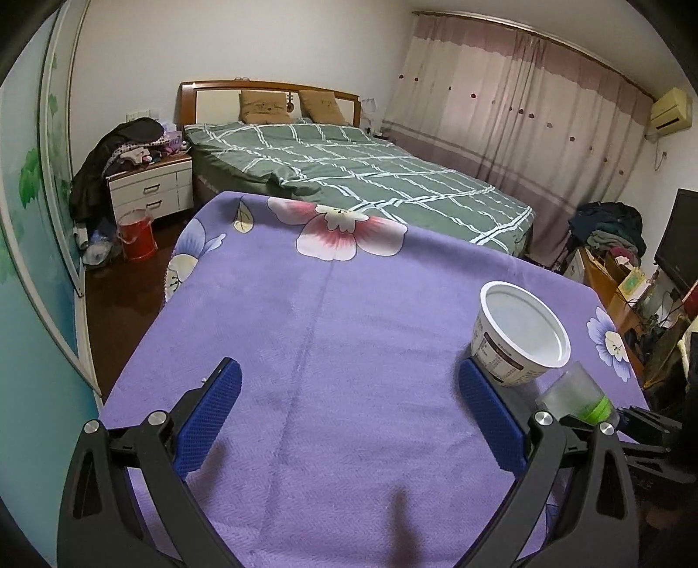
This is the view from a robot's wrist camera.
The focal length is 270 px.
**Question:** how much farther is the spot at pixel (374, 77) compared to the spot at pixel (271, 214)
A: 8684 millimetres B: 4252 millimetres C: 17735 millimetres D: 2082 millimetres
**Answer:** D

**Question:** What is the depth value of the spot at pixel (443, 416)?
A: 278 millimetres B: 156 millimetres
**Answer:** B

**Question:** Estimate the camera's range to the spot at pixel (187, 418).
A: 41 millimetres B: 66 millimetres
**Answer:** B

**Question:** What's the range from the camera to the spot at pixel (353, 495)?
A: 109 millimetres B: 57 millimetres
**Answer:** A

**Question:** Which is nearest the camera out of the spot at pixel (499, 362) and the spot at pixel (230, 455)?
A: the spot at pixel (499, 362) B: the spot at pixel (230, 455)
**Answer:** B

